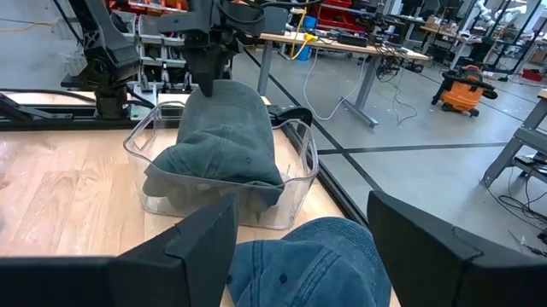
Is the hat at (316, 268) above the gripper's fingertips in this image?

No.

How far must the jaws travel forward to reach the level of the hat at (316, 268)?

Roughly 13.1 cm.

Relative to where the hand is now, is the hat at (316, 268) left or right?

That's right.

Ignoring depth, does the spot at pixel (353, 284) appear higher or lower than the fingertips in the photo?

The spot at pixel (353, 284) is lower in the photo.

